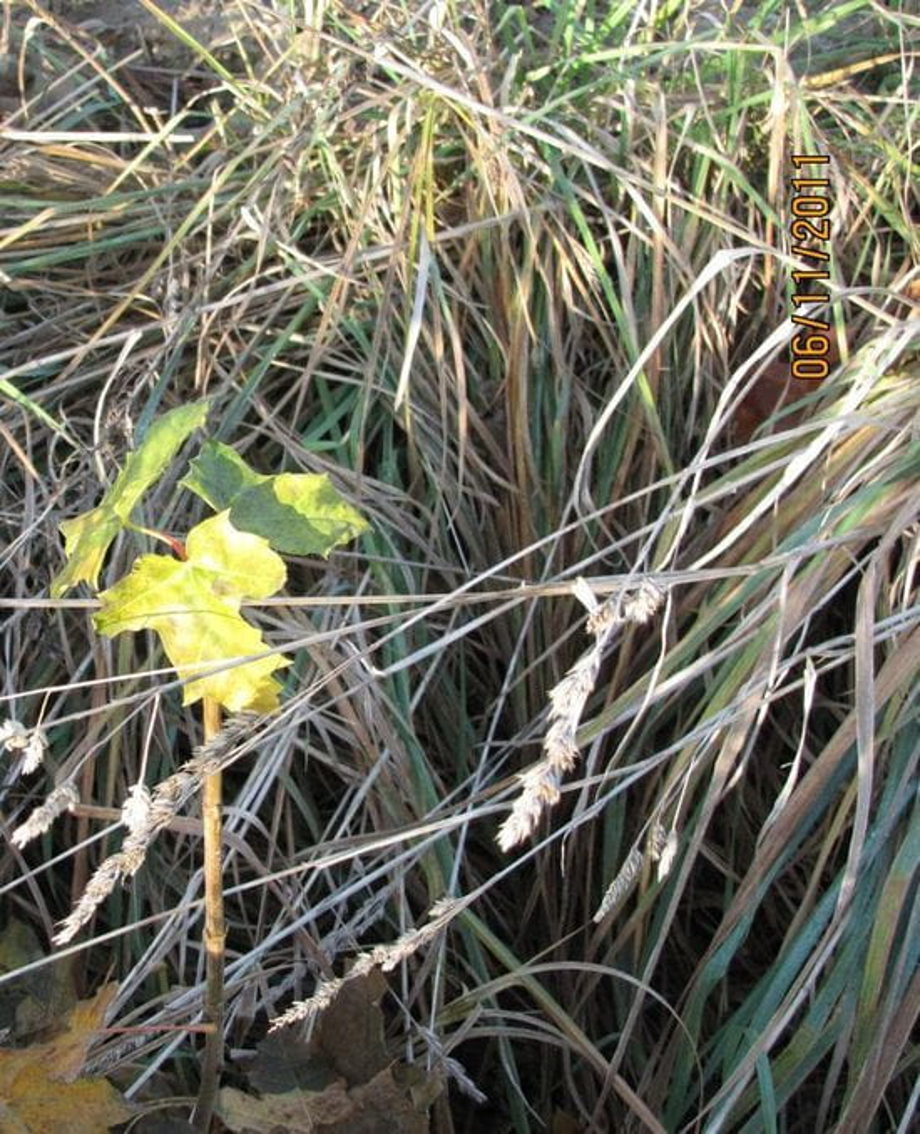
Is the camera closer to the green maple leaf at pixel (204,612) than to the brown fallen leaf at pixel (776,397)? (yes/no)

yes

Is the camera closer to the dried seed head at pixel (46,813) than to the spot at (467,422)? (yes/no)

yes

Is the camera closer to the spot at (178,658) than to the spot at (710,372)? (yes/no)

yes

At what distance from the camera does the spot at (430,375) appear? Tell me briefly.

Somewhere near 105.0 centimetres.

